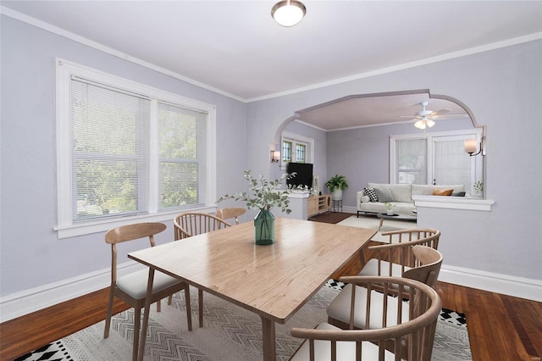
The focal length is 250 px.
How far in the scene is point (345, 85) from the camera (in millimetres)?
3549

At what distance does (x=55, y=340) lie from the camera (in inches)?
73.9

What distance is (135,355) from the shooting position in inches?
62.8

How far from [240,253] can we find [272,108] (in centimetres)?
320

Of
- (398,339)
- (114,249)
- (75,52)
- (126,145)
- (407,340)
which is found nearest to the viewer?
(398,339)

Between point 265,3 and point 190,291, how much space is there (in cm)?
277

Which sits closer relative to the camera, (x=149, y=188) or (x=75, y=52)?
(x=75, y=52)

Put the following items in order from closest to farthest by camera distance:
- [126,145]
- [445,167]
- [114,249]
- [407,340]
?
[407,340] → [114,249] → [126,145] → [445,167]

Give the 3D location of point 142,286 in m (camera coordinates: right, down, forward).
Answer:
(-0.87, 0.71, 1.70)

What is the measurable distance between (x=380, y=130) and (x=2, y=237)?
790 cm

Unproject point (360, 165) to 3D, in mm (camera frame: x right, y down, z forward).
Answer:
(2761, -458, 7785)

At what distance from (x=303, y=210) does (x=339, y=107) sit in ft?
8.56

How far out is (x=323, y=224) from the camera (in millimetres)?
2389

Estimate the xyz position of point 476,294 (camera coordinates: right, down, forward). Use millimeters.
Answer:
(2151, 1193, 2639)

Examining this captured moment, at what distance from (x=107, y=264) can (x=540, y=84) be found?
15.9ft

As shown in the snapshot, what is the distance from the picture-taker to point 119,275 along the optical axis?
9.53 ft

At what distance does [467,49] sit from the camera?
9.12 ft

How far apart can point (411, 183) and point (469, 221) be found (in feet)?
15.1

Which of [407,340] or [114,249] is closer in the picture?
[407,340]

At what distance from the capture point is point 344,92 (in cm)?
357

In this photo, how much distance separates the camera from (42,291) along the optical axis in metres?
2.31

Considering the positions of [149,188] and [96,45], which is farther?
[149,188]

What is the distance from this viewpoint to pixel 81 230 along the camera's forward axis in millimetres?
2574
